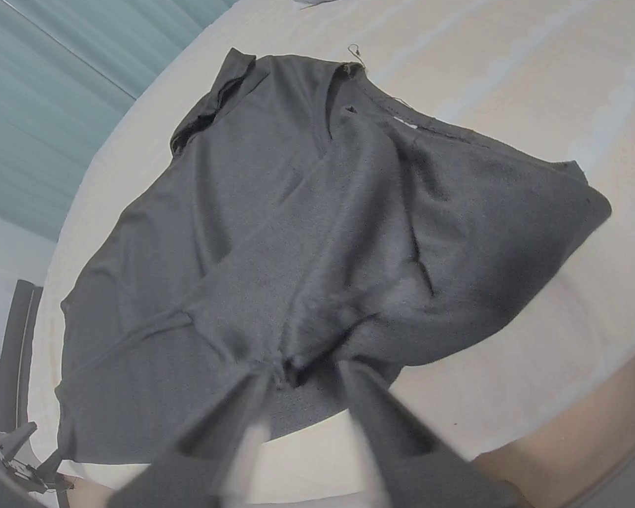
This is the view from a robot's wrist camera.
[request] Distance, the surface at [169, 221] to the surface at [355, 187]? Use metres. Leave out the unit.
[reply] 0.213
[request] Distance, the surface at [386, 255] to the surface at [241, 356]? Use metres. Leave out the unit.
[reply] 0.105
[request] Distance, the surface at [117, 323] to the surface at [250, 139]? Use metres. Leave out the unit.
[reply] 0.239
